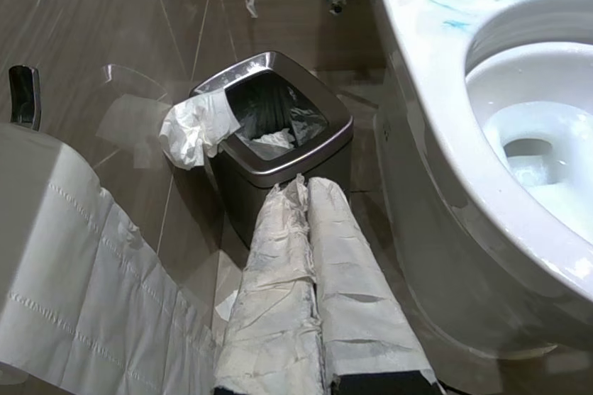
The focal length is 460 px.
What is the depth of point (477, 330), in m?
0.699
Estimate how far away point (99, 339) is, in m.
0.234
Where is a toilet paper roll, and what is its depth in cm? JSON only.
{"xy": [29, 289], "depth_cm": 18.5}
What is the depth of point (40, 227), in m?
0.196
